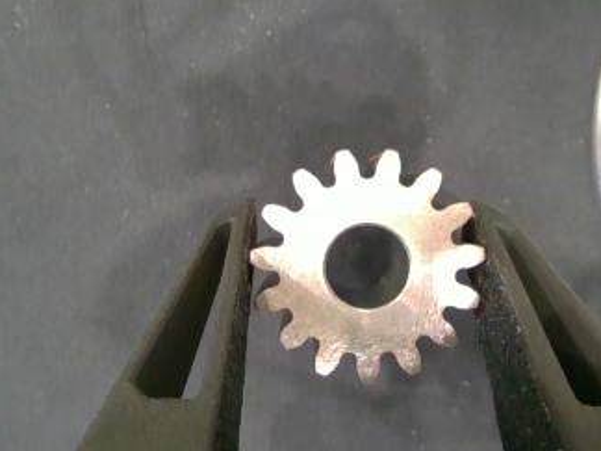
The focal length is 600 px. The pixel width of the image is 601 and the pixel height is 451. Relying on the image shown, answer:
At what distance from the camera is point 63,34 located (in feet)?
0.492

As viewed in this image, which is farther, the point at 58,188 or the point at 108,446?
the point at 58,188

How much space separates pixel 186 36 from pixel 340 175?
0.064 meters

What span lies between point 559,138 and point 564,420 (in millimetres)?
105

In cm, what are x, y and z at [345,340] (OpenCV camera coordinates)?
(0.8, 2.1, 11.0)

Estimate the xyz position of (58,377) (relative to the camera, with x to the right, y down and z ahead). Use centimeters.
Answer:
(-6.8, 4.3, 16.8)

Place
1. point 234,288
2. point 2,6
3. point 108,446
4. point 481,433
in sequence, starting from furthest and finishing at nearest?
1. point 481,433
2. point 2,6
3. point 234,288
4. point 108,446

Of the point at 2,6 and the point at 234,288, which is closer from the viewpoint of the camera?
the point at 234,288

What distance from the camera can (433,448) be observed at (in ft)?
0.580

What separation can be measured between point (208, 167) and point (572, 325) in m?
0.099

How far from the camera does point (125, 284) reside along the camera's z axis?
0.163 m

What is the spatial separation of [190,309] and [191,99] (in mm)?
75

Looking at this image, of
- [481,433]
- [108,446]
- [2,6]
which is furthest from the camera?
[481,433]

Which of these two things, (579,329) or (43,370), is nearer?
(579,329)

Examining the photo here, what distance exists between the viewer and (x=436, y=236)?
11.1cm

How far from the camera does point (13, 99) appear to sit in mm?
153

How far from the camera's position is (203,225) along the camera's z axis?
16.1cm

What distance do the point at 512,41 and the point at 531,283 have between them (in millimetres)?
81

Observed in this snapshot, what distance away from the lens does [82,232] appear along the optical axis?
0.160 meters

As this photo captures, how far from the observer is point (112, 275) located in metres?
0.163

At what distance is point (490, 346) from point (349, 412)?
80 mm

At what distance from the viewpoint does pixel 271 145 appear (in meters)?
0.157

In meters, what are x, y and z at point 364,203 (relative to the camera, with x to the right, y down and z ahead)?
(0.012, -0.004, 0.112)
